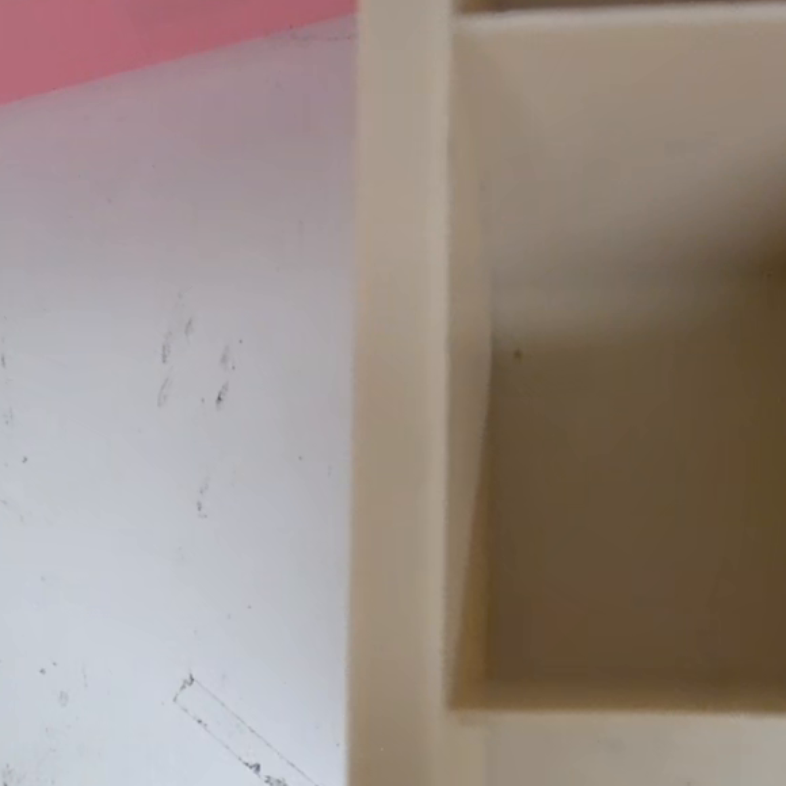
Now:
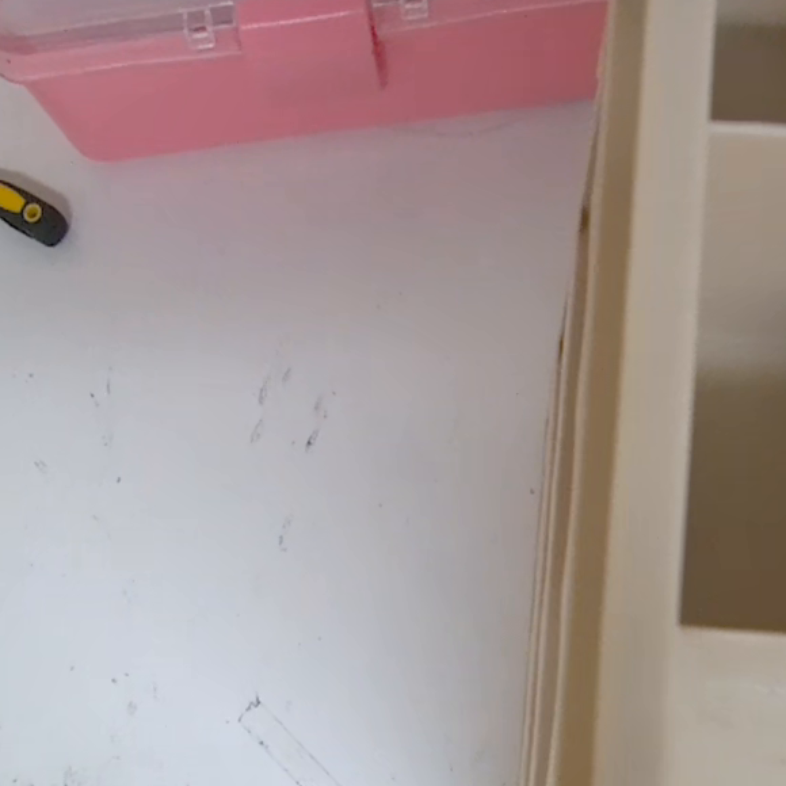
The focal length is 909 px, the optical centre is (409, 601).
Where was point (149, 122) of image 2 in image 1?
[7, 62]
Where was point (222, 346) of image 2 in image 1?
[118, 303]
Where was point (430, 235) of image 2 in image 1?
[327, 154]
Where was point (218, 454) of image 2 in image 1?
[125, 421]
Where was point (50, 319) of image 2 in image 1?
out of view
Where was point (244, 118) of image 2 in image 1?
[109, 46]
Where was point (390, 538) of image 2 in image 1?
[313, 493]
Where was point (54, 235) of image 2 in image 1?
out of view
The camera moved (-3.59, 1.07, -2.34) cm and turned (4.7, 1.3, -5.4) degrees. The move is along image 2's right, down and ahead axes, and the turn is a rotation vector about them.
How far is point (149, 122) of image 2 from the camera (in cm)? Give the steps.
Same point in image 1: (7, 62)
Lens distortion: small, but non-square pixels can throw off triangulation
Estimated depth ≈ 39.2 cm
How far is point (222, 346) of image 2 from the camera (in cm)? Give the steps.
Same point in image 1: (118, 303)
Lens distortion: small, but non-square pixels can throw off triangulation
Estimated depth ≈ 40.7 cm
